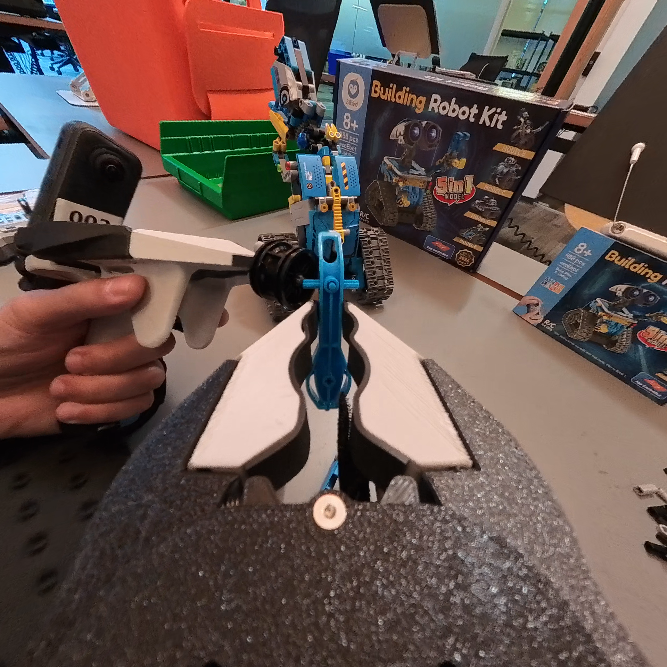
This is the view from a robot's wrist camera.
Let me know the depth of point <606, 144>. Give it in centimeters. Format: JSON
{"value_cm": 32.7}
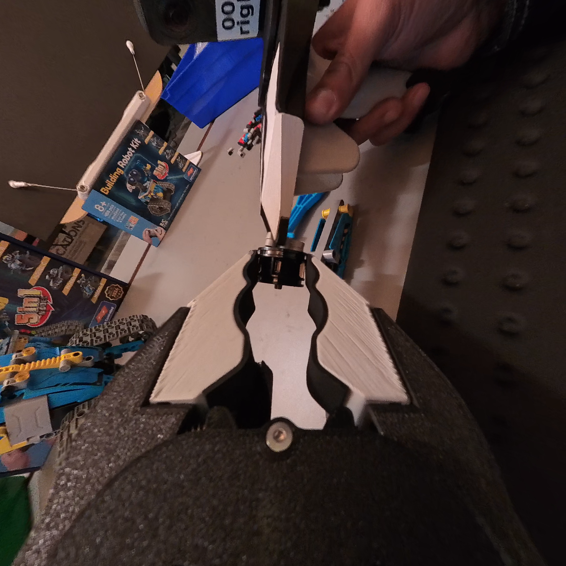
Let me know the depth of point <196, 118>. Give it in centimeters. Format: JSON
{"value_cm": 58.3}
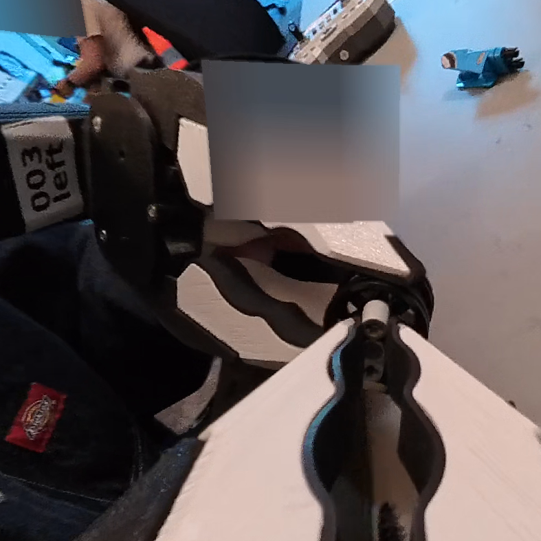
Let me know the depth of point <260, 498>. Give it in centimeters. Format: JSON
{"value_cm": 8.0}
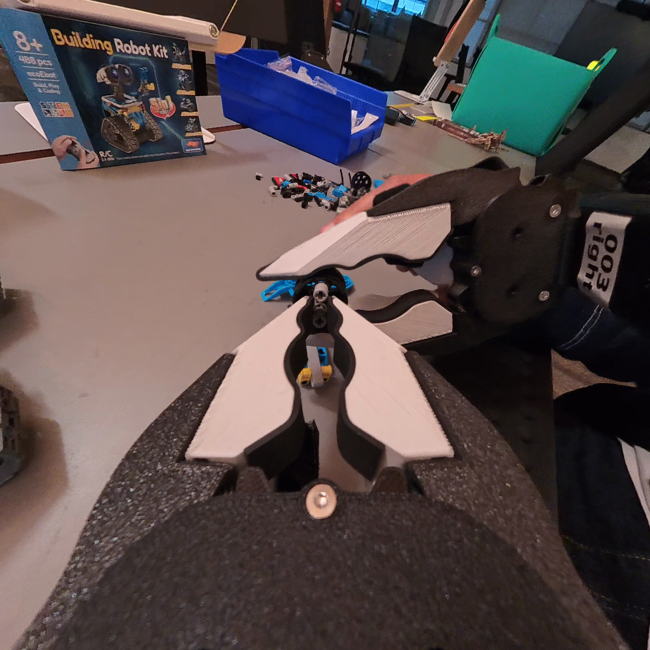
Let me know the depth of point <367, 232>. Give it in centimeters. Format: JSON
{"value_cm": 13.3}
